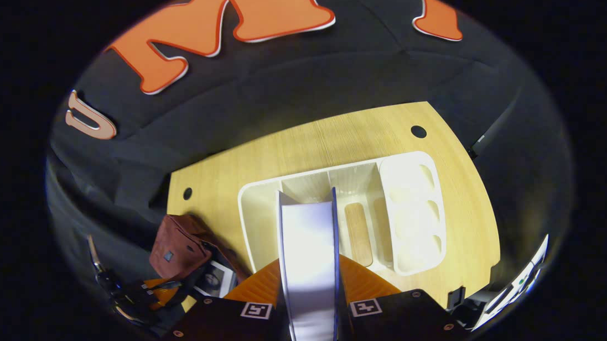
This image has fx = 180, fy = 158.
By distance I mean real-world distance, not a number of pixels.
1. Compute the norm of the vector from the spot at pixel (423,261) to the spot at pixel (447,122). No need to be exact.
0.66 m.
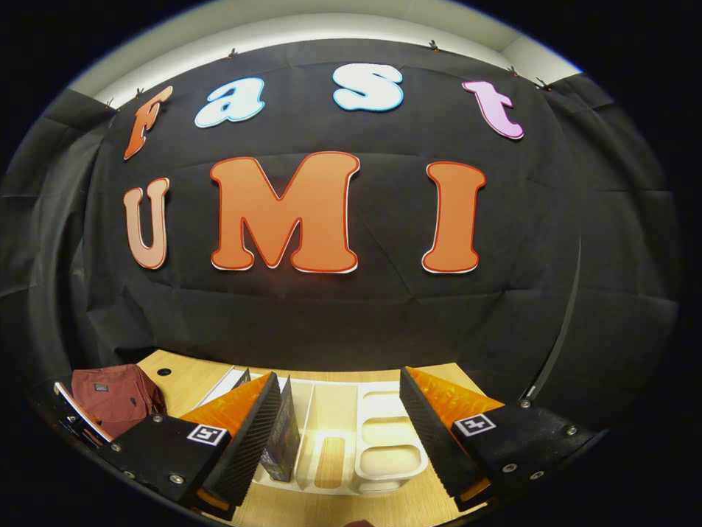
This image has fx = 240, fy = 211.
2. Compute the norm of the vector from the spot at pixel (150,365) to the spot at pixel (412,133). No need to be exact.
1.13 m.
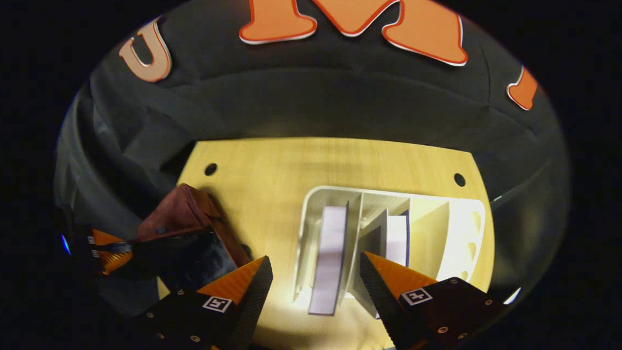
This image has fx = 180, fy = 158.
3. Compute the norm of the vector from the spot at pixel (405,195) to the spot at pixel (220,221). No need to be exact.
0.42 m.
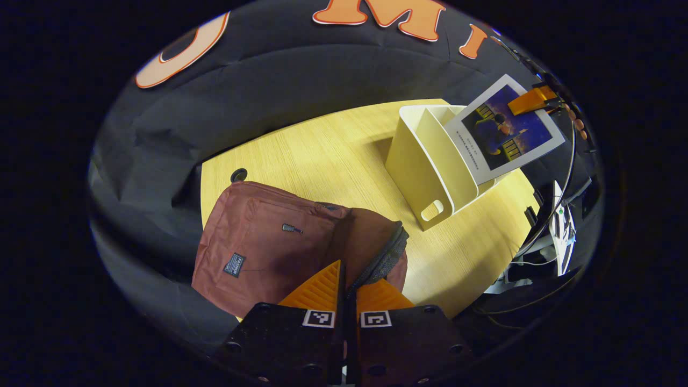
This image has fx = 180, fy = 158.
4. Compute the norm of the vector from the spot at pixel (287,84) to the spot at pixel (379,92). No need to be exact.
0.33 m.
